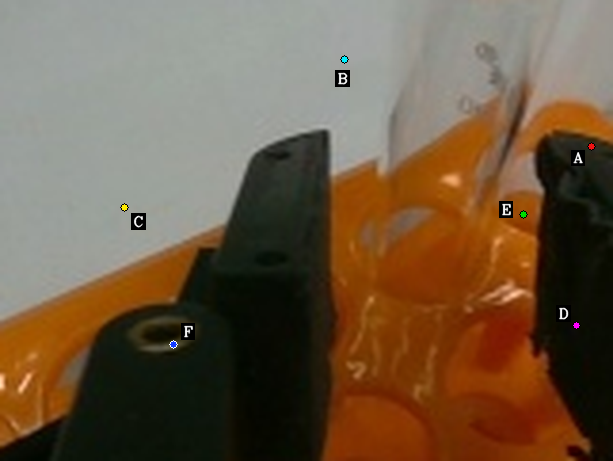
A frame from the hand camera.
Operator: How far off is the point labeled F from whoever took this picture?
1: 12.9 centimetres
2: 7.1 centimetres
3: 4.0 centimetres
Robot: 2
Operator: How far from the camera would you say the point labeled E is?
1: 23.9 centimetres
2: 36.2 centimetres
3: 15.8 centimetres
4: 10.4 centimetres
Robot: 4
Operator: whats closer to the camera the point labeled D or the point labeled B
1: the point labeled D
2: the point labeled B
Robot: 1
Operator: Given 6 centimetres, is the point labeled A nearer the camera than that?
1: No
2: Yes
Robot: 1
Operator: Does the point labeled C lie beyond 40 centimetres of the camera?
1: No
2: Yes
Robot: 1
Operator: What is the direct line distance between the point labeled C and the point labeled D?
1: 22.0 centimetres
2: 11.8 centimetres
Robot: 2
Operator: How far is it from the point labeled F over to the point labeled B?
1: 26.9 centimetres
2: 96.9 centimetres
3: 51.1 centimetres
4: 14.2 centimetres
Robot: 4
